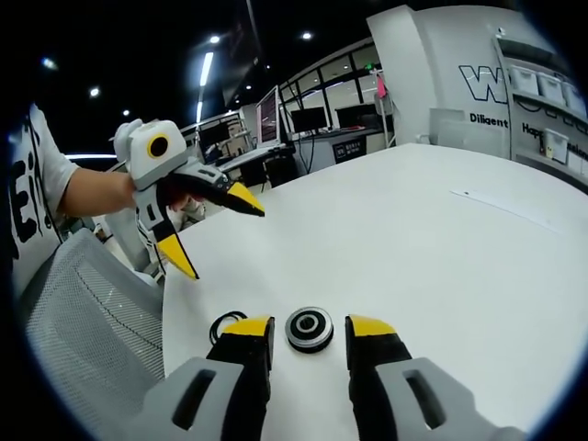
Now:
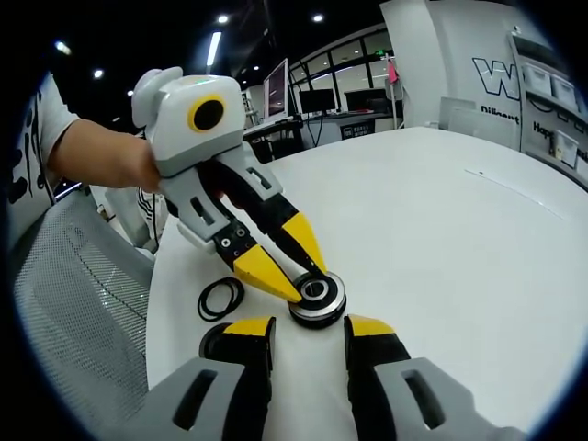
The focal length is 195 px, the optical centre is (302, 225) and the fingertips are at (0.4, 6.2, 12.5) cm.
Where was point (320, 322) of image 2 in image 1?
[313, 348]
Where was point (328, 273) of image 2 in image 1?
[319, 309]
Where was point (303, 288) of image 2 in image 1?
[298, 322]
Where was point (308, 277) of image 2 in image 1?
[302, 313]
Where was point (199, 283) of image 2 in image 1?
[209, 313]
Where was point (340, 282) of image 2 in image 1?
[328, 316]
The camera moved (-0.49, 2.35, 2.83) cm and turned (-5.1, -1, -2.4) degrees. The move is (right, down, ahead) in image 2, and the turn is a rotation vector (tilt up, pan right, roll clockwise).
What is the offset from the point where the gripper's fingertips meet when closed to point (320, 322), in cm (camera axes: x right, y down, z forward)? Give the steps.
Same point in image 1: (313, 348)
Lens distortion: too large to triangulate
Estimated depth: about 11.8 cm
Right of the camera: about 1.2 cm
Down from the camera: about 6.4 cm
Offset = (right, down, depth) - fingertips = (1.2, 6.4, 11.8) - (0.4, 6.2, 12.5) = (0.8, 0.2, -0.7) cm
Would closing now pinch that exact spot? yes
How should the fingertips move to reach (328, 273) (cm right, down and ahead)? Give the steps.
Same point in image 1: (319, 309)
Lens distortion: too large to triangulate
Estimated depth: about 13.9 cm
Right of the camera = (x - centre x) * depth / focal length = (328 - 302) * 13.9 / 195 = 1.9 cm
Down from the camera = (y - centre y) * depth / focal length = (273 - 225) * 13.9 / 195 = 3.4 cm
Offset = (right, down, depth) - fingertips = (1.9, 3.4, 13.9) - (0.4, 6.2, 12.5) = (1.5, -2.8, 1.4) cm
Would closing now pinch that exact spot? no
